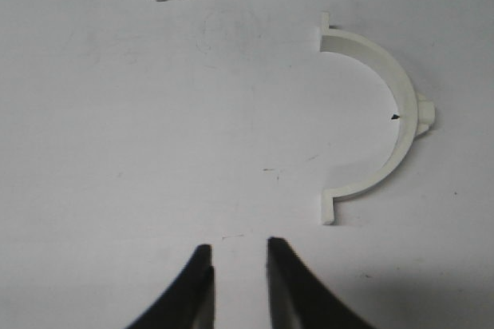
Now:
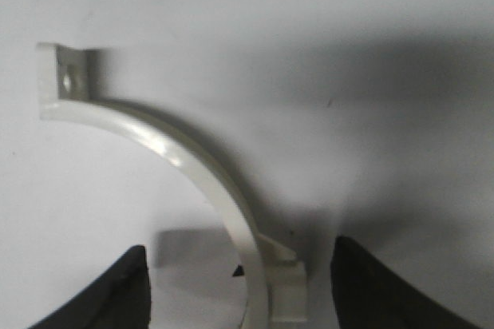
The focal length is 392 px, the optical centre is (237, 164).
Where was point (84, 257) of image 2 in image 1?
[318, 110]
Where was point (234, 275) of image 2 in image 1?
[392, 118]
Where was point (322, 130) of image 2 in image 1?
[431, 57]
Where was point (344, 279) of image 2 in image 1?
on the gripper
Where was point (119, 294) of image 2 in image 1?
on the gripper
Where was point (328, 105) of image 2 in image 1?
[433, 48]
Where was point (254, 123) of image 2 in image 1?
[399, 54]
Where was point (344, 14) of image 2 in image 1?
[436, 15]
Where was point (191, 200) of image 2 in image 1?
[370, 86]
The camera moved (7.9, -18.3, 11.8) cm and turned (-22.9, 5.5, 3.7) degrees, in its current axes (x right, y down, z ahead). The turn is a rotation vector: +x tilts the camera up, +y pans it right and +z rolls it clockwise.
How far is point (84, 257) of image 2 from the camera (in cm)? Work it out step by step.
Match in image 1: (318, 110)
Lens distortion: small
With the camera's turn undone = (318, 110) rotated by (22.9, -5.5, -3.7) degrees = (279, -72)
Disparity in y = -72 - 257 = -329 px
Pixels from centre = -72 - 164 = -236 px
Depth = (focal length * move down - pixels from centre * move ahead) / disparity = (392 * (-18.3) - (-236) * 11.8) / (-329) = (-7173.6 - (-2784.8)) / (-329) = -4388.8 / (-329) = 13.3 cm
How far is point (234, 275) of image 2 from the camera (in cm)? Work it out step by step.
Match in image 1: (392, 118)
Lens distortion: small
With the camera's turn undone = (392, 118) rotated by (22.9, -5.5, -3.7) degrees = (359, -64)
Disparity in y = -64 - 275 = -339 px
Pixels from centre = -64 - 164 = -228 px
Depth = (focal length * move down - pixels from centre * move ahead) / disparity = (392 * (-18.3) - (-228) * 11.8) / (-339) = (-7173.6 - (-2690.4)) / (-339) = -4483.2 / (-339) = 13.2 cm
